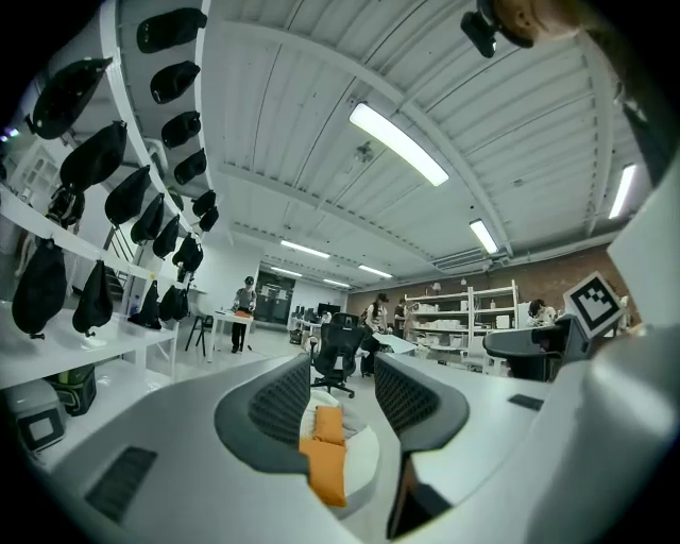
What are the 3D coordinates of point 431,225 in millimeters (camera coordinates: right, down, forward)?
(1711, -935, 2783)

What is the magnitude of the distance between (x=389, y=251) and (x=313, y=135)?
3.144 meters

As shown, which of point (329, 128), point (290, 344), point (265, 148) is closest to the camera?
point (329, 128)

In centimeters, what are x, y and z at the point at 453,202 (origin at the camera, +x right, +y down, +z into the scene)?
(172.7, -112.9, 210.0)

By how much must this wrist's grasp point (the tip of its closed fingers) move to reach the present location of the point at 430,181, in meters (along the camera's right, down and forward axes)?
(0.955, -1.074, 1.373)

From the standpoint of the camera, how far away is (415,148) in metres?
1.171

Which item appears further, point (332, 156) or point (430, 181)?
point (332, 156)

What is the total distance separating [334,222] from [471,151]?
2.552 m

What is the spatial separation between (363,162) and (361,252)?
301.5cm

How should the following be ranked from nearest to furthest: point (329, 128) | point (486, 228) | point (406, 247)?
point (329, 128)
point (486, 228)
point (406, 247)

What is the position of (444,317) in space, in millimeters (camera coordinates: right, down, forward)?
(2707, 1133, 3781)

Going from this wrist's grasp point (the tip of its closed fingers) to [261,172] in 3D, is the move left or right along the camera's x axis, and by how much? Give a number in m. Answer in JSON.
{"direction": "left", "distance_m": 1.242}

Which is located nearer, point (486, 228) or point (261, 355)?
point (486, 228)

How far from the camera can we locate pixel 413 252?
3.567m

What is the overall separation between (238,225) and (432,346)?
569.4 cm

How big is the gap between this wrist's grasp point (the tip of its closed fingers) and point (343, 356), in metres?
1.760

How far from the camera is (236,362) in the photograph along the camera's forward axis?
6.916ft

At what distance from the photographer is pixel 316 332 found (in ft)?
15.075

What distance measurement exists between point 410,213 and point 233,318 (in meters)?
3.346

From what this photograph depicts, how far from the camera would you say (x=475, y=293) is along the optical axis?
300.6 centimetres

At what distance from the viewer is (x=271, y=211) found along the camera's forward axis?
306.1 centimetres

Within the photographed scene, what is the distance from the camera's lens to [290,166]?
1.974 m

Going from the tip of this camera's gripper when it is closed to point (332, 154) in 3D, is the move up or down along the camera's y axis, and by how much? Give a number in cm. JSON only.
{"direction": "up", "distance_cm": 157.7}

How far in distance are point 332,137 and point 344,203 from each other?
3.829 feet

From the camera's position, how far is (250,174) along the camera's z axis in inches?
78.95

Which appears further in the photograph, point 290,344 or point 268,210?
point 290,344

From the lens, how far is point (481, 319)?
9.740 ft
